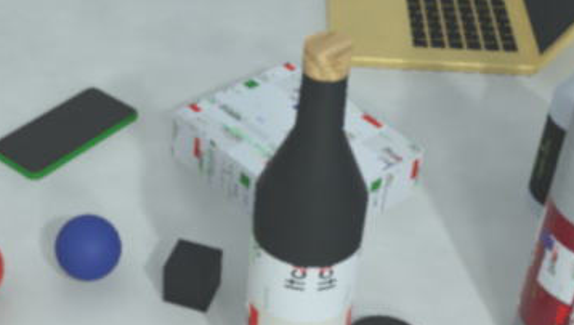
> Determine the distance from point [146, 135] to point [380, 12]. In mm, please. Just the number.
343
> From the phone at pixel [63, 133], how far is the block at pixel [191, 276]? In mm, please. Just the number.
264
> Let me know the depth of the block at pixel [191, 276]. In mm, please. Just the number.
912
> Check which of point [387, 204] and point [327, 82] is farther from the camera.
point [387, 204]
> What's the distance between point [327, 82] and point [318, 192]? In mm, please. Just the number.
77
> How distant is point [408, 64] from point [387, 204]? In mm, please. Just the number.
238
